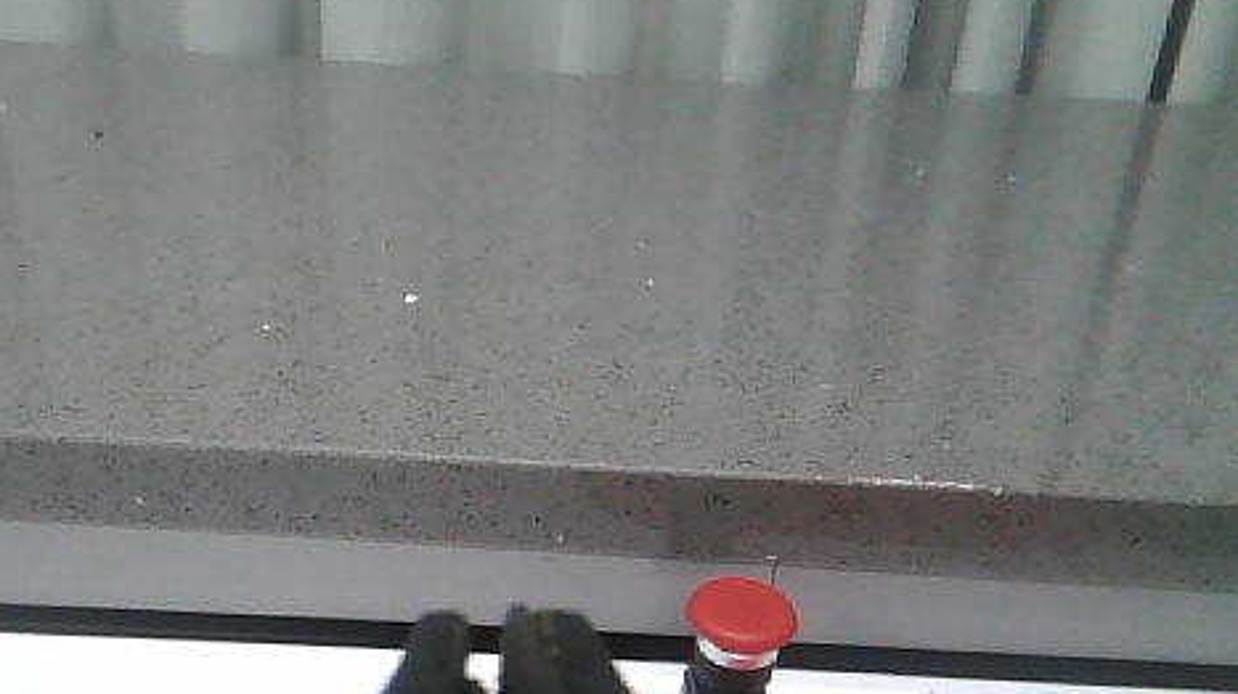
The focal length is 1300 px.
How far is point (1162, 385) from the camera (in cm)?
59.7
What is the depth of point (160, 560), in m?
0.541
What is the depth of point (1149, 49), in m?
1.097
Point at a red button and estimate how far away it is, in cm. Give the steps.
Position in the image: (738, 613)
Edges: (687, 614), (796, 614)
Size in the image = 796 − 687 = 109 px
True size ≈ 3.8 cm
Distance = focal length × true size ÷ size in the image = 1300 × 3.8 ÷ 109 = 45.3 cm
